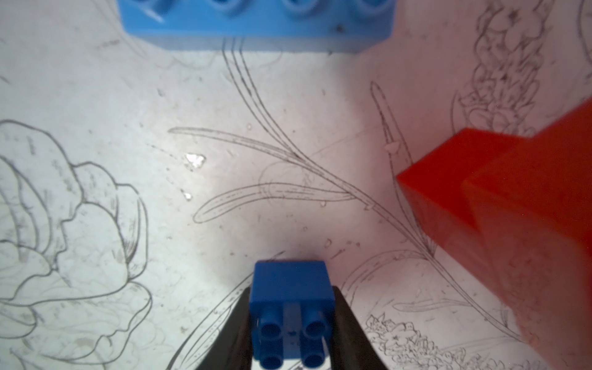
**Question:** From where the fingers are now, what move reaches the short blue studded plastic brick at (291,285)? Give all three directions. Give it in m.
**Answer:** 0.000 m to the left, 0.016 m up and 0.006 m back, relative to the hand.

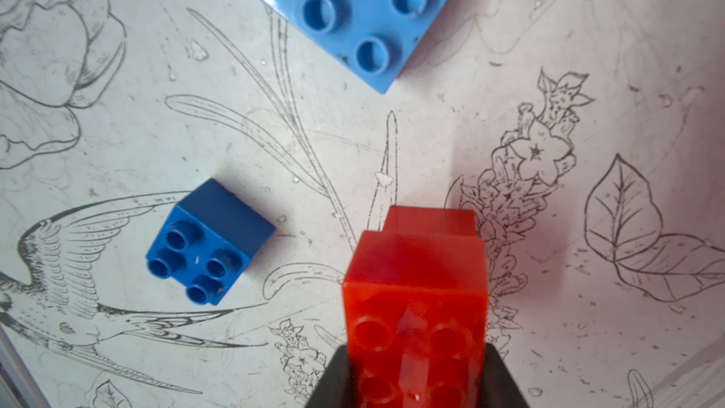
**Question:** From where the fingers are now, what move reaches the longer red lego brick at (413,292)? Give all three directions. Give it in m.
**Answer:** 0.001 m to the left, 0.032 m up and 0.007 m back, relative to the hand.

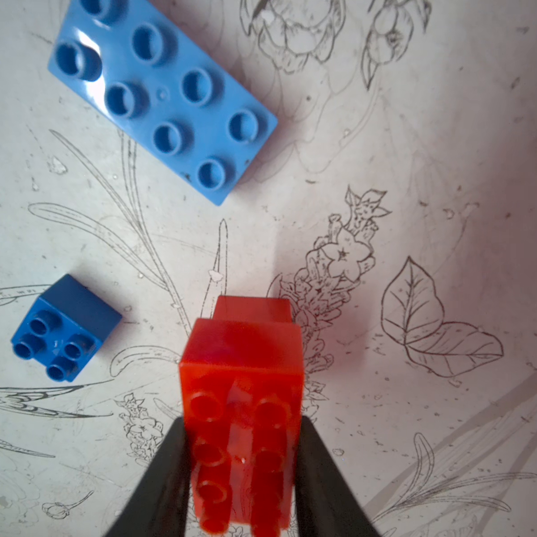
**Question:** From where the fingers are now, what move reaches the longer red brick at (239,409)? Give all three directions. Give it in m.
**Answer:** 0.001 m to the left, 0.020 m up and 0.008 m back, relative to the hand.

